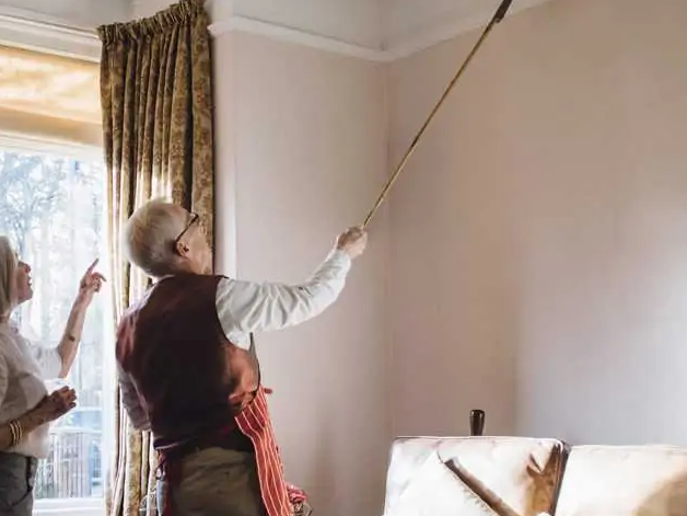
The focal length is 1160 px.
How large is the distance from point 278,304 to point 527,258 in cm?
152

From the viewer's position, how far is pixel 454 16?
4437mm

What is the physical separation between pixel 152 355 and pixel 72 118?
2121 millimetres

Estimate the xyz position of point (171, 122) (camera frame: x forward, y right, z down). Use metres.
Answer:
(4.37, -0.65, -0.52)

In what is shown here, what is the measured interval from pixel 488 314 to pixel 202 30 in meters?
1.50

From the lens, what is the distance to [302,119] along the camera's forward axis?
14.8 feet

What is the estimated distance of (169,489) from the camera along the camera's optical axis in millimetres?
2737

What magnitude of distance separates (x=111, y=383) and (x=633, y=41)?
2347mm

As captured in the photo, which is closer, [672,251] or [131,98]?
[672,251]

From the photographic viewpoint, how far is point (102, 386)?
15.2 ft

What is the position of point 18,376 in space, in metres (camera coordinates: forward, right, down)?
(2.91, -0.83, 0.30)

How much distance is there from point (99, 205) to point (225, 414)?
222cm

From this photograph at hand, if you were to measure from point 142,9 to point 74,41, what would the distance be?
315 millimetres

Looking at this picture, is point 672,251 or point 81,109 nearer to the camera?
point 672,251

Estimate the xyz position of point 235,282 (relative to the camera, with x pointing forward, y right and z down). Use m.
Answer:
(2.76, -0.26, 0.06)

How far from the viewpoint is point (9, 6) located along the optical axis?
4.45 m

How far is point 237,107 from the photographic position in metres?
4.31

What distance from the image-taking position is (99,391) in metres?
4.61

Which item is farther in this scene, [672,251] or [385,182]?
[385,182]

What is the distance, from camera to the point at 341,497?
4.48 metres

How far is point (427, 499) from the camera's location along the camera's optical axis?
347 centimetres
